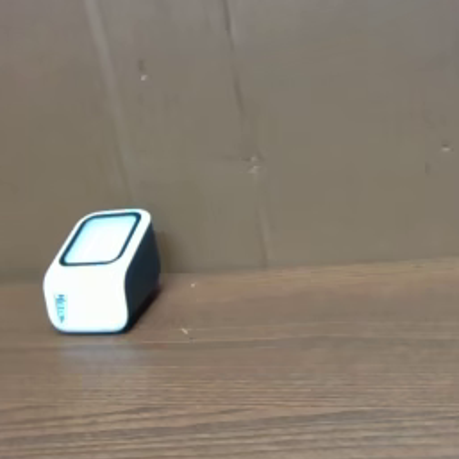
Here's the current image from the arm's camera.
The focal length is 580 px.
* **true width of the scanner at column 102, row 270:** 11.6 centimetres
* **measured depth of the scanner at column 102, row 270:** 55.7 centimetres
